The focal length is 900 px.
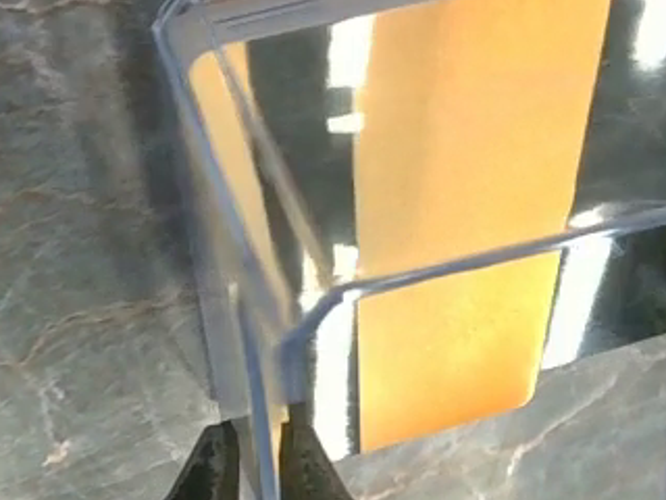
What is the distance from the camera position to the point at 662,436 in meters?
0.261

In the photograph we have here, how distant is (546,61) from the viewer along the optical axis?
0.469ft

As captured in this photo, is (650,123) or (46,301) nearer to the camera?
(46,301)

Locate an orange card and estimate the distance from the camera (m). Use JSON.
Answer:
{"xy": [460, 201], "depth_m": 0.153}

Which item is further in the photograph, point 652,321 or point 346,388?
point 652,321

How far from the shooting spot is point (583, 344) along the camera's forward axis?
211 millimetres

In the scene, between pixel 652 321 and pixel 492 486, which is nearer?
pixel 652 321

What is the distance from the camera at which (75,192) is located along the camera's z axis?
130mm

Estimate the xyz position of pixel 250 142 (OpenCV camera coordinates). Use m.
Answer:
(-0.012, -0.015, 0.130)

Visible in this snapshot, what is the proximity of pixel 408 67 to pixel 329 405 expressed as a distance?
6.7 cm

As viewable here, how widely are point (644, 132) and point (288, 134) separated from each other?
0.236 ft

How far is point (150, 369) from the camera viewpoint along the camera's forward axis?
15.9 cm

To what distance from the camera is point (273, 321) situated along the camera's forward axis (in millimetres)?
150

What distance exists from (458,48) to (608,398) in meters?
0.131

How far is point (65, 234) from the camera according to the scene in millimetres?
134

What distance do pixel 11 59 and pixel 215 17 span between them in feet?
0.088

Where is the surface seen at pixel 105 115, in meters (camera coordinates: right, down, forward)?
(-0.032, -0.018, 0.125)

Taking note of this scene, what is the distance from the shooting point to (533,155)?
0.506ft
